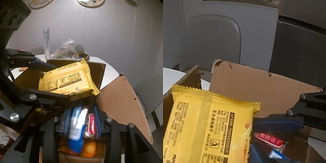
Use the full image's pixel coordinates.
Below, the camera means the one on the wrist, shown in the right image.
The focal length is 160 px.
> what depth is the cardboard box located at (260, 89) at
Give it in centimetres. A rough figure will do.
19 centimetres
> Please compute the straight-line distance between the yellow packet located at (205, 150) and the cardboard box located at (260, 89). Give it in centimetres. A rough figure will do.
11 centimetres
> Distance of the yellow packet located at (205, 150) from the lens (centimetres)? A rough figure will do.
10 centimetres
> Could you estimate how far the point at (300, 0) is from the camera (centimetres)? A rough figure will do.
74 centimetres
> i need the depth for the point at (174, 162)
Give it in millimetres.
87 millimetres
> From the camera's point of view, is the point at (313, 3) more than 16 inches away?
Yes
